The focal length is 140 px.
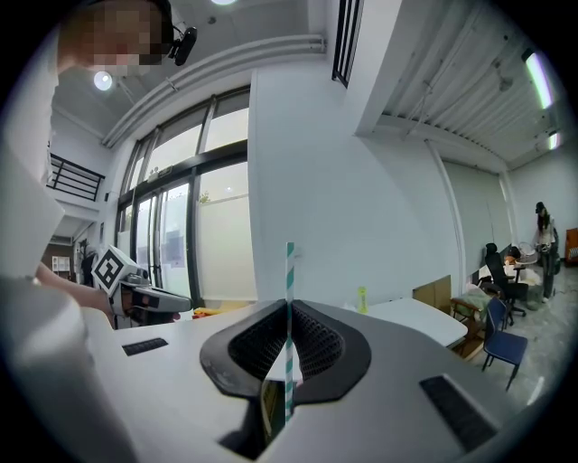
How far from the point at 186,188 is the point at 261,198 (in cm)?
128.4

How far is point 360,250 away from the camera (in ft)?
3.480

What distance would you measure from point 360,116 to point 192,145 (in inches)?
89.60

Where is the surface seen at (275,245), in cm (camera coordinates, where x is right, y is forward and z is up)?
(-11.3, 111.6, -10.9)

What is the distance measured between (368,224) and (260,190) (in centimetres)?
99.2

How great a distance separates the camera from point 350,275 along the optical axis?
1044 millimetres

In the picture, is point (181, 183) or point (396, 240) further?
point (181, 183)

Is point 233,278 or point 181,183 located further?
point 181,183

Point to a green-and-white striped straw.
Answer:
[290,289]

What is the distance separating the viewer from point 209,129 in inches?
67.45

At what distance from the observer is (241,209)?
1474 millimetres

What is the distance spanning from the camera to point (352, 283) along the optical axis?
1035mm

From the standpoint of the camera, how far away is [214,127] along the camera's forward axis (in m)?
1.693

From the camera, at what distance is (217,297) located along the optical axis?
4.593ft

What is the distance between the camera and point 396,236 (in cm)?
104.6

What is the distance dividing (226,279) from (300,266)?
2.937 feet

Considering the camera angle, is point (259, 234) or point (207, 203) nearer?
point (259, 234)

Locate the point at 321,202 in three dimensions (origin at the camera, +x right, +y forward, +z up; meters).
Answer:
(0.268, 1.130, 0.257)
